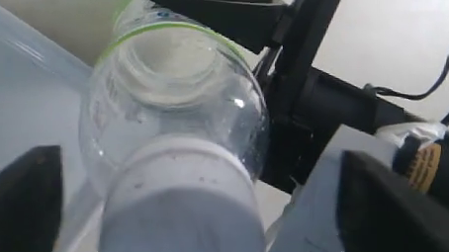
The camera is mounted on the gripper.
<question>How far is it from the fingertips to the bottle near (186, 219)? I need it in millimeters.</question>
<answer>18 mm.</answer>
